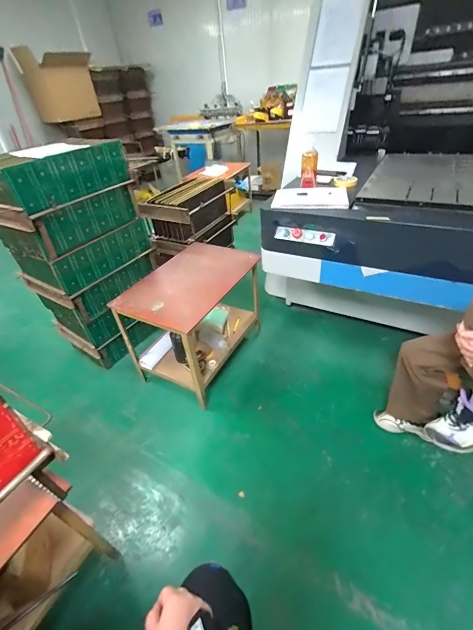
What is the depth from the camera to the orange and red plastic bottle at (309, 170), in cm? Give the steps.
Opposite edges: (310, 149), (307, 188)
Real span parallel to the image plane ~ 16.4 cm
Span in pixels = sqrt((310 - 307)**2 + (188 - 149)**2) = 39 px
Focal length ~ 300 px
Distance = focal length * real span / span in pixels = 300 * 16.4 / 39 = 126.2 cm
